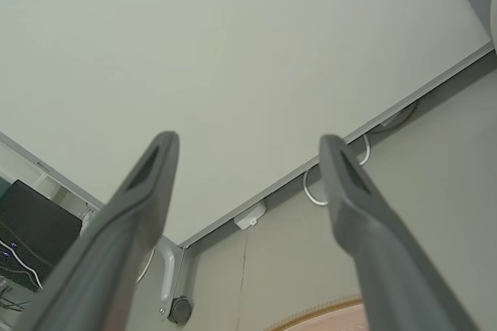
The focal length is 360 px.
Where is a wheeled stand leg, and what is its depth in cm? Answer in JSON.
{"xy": [176, 310], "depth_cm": 90.3}
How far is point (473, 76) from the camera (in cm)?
78.3
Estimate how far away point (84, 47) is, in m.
0.719
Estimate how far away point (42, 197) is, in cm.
211.1
